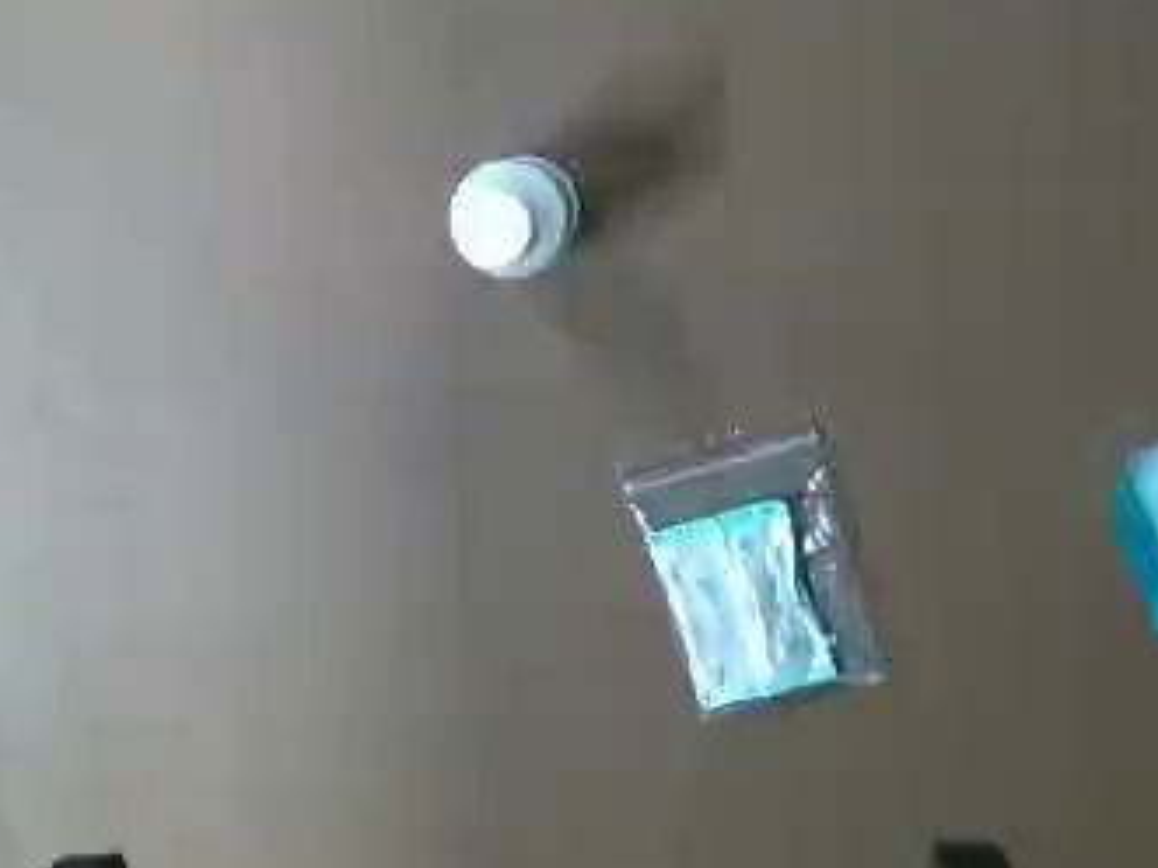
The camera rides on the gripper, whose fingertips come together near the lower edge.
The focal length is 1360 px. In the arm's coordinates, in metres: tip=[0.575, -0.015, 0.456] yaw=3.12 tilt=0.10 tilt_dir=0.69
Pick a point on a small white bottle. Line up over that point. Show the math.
Small white bottle: pixel (516, 211)
Going straight down, the gripper lands at: (674, 328)
Offset right in the picture: about -0.056 m
Offset up in the picture: about 0.055 m
Picture right, in the arm's axes = (cos(yaw), sin(yaw)) = (cos(3.12), sin(3.12)) = (-1.000, 0.022)
Picture up, in the arm's axes = (-sin(yaw), cos(yaw)) = (-0.022, -1.000)
Move = offset right * picture right + offset up * picture up = -0.056 * (-1.000, 0.022) + 0.055 * (-0.022, -1.000) = (0.055, -0.056) m
Goal = tip + move = (0.575, -0.015) + (0.055, -0.056) = (0.630, -0.071) m
Distance to move = sqrt(0.055^2 + (-0.056)^2) = 0.078 m
Lined up to begin with (within 0.02 m)? 0.078 >= 0.02, so no
